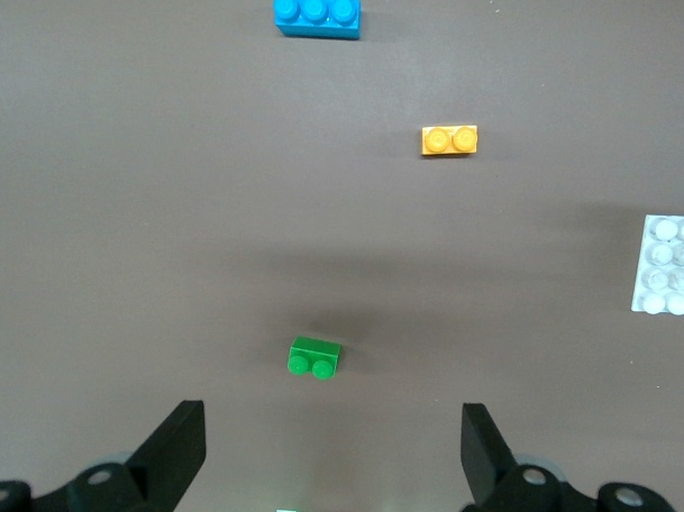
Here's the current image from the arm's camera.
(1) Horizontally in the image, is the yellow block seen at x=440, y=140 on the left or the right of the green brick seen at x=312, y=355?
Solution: right
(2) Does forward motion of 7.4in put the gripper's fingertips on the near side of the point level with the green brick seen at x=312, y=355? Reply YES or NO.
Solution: YES
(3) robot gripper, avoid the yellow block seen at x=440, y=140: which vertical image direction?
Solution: down
